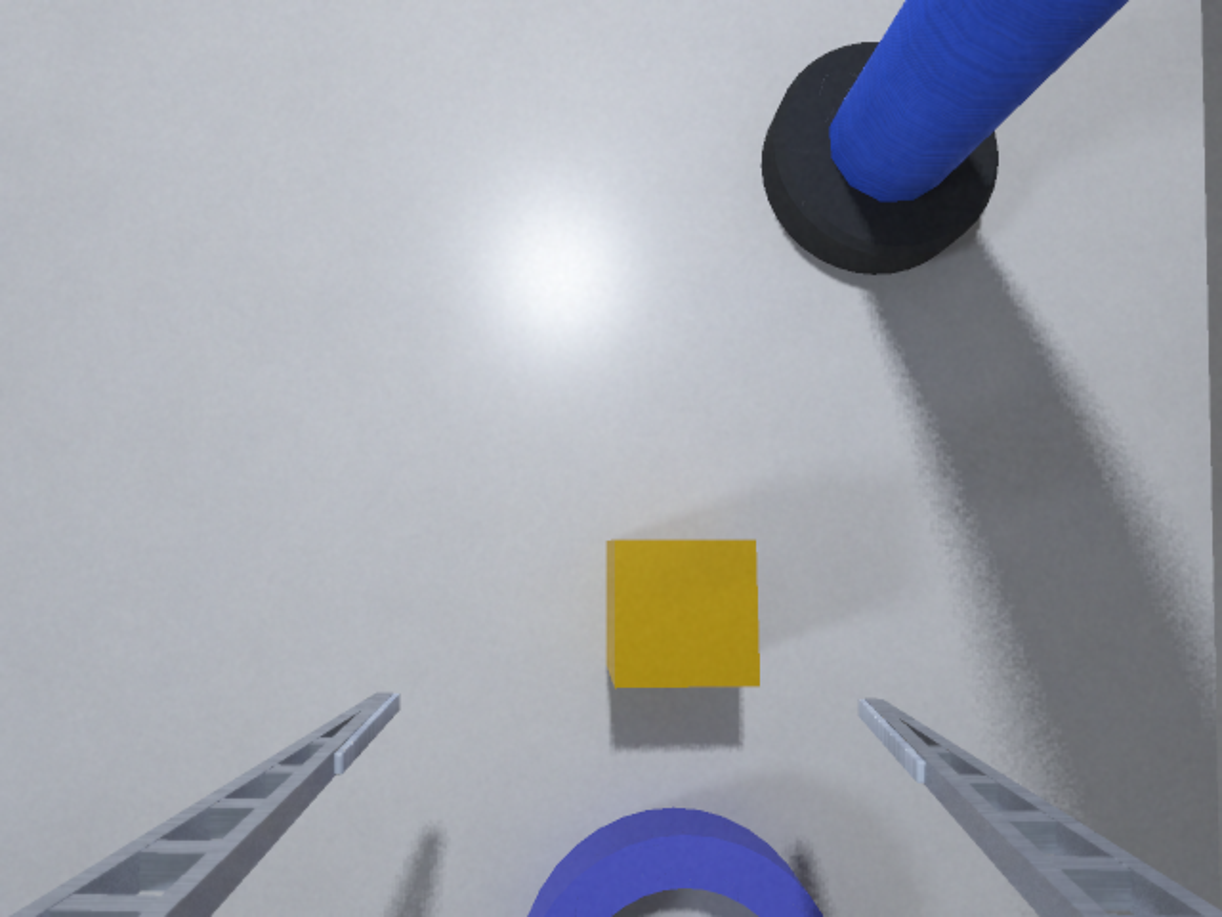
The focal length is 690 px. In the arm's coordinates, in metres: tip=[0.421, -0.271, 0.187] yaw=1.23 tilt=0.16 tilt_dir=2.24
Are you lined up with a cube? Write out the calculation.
Cube: pixel (682, 612)
Spot straight below the gripper: (604, 647)
Gap right in the picture ≈ 0.021 m
Gap up in the picture ≈ 0.017 m
Picture right, in the arm's axes = (cos(yaw), sin(yaw)) = (cos(1.23), sin(1.23)) = (0.334, 0.942)
Picture up, in the arm's axes = (-sin(yaw), cos(yaw)) = (-0.942, 0.334)
Move = gap right · picture right + gap up · picture up = 0.021 · (0.334, 0.942) + 0.017 · (-0.942, 0.334) = (-0.009, 0.025) m
New position = tip + move = (0.421, -0.271) + (-0.009, 0.025) = (0.412, -0.246) m
Length of the move = √((-0.009)² + 0.025²) = 0.027 m
Lined up (within 0.02 m)? 0.027 ≥ 0.02, so no
